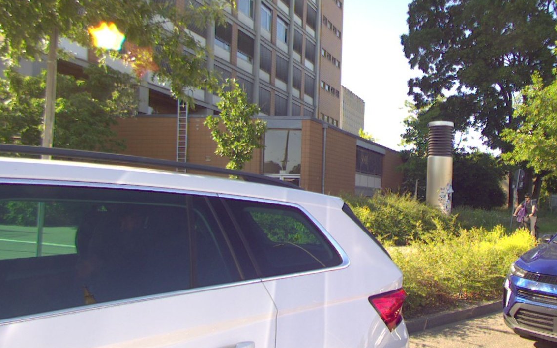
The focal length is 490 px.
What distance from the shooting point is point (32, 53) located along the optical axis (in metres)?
4.44

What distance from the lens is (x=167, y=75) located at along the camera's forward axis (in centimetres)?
484

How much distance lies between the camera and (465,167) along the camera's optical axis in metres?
38.7

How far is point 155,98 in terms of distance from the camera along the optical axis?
33.1m

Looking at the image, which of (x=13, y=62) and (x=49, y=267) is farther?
(x=13, y=62)

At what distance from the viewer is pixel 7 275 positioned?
109 inches

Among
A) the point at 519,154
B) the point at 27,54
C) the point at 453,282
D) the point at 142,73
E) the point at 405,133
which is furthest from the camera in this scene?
the point at 405,133

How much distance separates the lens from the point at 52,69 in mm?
4694

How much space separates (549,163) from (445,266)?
5341 millimetres

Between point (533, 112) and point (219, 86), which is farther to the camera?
point (533, 112)

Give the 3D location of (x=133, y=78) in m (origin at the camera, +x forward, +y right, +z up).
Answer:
(5.07, -1.39, 0.89)

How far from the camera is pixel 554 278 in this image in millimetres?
4582

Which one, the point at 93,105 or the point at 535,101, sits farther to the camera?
the point at 93,105

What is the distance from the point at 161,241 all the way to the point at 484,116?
33017 millimetres

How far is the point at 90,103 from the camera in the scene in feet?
71.3

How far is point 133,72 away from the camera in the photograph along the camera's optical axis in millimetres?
5071

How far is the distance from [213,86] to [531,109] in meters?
8.61

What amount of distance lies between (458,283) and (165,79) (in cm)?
507

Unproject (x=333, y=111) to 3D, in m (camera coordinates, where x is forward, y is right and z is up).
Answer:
(60.13, 6.92, 7.35)

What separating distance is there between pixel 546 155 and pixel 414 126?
1174cm

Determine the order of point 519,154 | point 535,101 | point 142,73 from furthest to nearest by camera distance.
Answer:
1. point 519,154
2. point 535,101
3. point 142,73

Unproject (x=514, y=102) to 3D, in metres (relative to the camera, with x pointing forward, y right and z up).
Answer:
(10.84, 5.47, 1.60)

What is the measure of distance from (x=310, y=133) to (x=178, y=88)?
18.5m
